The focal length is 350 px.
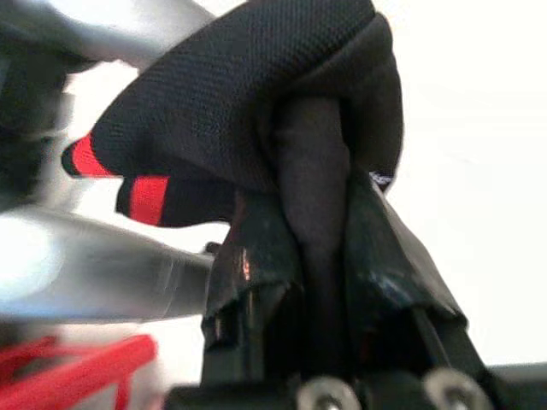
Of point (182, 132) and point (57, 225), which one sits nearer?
point (182, 132)

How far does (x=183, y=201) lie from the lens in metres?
0.109

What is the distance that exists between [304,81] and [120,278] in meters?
0.266

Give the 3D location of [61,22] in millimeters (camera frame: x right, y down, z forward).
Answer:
(-128, -106, 202)

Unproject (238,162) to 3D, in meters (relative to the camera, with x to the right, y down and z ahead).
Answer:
(-0.007, -0.007, 0.064)

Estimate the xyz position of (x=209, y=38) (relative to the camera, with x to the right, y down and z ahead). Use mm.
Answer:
(-12, -29, 61)

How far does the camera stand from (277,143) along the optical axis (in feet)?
0.213

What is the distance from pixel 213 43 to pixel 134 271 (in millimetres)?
262

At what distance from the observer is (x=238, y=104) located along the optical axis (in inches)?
2.30

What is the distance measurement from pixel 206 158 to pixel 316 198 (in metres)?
0.022

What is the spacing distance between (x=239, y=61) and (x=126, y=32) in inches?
7.27

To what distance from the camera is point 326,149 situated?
6.4 centimetres

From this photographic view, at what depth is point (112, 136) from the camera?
2.74 inches

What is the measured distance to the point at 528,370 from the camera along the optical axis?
2.62 inches

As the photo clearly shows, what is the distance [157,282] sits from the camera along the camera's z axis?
0.976ft

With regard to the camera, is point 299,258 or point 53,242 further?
point 53,242

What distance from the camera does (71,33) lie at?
0.678ft

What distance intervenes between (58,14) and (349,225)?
0.743 feet

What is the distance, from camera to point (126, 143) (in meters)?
0.069

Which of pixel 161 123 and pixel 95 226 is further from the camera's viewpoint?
pixel 95 226

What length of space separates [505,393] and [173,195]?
94mm
